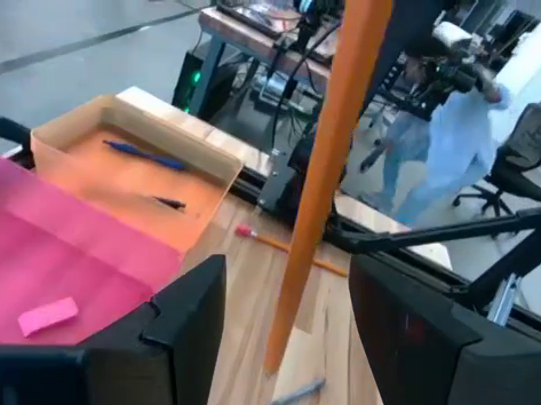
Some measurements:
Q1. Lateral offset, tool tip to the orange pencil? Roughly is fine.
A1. 5mm to the right

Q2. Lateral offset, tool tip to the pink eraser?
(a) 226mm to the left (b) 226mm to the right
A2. (a)

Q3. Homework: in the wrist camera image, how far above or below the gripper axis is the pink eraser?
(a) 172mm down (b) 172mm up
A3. (a)

